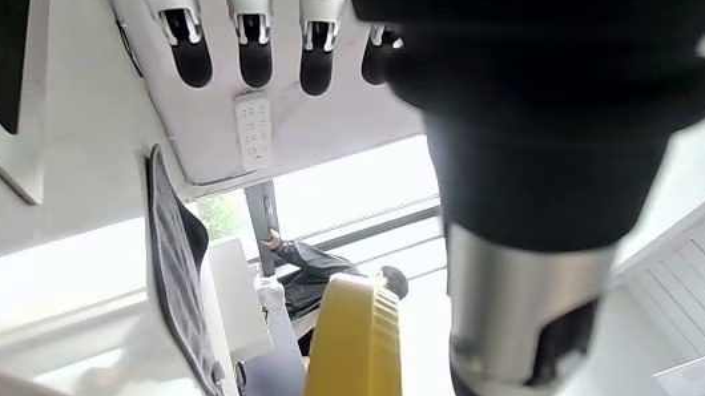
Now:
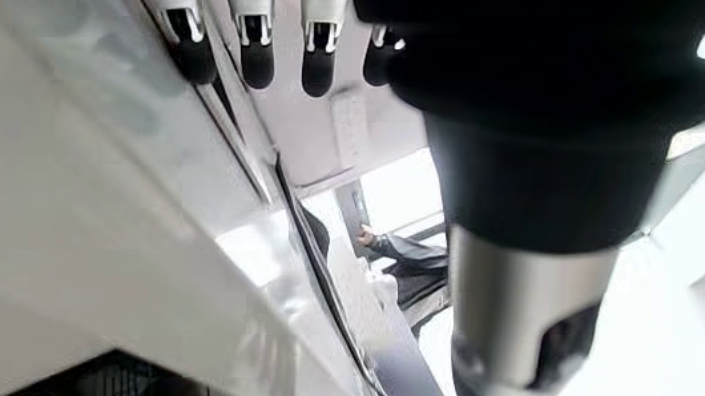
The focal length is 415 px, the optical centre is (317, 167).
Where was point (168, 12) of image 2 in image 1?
on the gripper
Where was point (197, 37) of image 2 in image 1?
on the gripper
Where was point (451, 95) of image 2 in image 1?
on the gripper
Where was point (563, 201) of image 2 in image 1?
on the gripper
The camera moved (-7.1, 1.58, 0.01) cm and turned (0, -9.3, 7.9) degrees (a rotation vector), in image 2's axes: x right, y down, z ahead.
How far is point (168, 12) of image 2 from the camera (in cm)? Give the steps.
Match in image 1: it moves with the camera, so can't triangulate
Depth ≈ 12.6 cm
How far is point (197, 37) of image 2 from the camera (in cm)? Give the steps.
Match in image 1: it moves with the camera, so can't triangulate
Depth ≈ 14.0 cm
